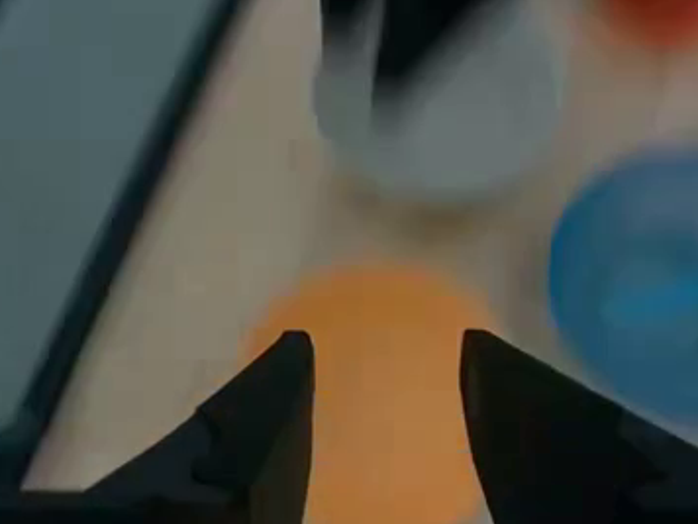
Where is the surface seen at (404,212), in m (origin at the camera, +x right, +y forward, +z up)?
(0.041, 0.473, 0.037)

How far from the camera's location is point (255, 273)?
469 millimetres

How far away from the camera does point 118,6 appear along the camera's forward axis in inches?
54.33

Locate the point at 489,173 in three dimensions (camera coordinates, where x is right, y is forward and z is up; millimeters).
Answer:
(104, 473, 66)

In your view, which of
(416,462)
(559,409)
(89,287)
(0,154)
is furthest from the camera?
(0,154)

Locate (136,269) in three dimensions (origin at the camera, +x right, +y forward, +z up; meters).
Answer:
(-0.161, 0.479, -0.006)

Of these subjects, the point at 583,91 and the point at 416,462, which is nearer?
the point at 416,462

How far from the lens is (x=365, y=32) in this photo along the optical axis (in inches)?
9.60

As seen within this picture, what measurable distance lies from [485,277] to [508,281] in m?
0.017

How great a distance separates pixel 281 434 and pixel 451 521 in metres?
0.318

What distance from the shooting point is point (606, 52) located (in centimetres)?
49.5

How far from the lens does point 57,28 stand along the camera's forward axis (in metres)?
1.400

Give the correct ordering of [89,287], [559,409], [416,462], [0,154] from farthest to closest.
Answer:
[0,154], [89,287], [416,462], [559,409]

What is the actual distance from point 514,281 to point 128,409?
0.948 feet

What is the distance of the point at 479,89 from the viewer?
490 mm

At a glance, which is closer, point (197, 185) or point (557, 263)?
point (557, 263)

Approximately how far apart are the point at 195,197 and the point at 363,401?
0.203m

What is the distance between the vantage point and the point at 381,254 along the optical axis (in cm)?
46.5

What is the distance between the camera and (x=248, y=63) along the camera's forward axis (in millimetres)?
519

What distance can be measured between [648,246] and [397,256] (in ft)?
0.559

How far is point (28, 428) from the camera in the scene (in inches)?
16.94

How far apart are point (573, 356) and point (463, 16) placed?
11.83 inches
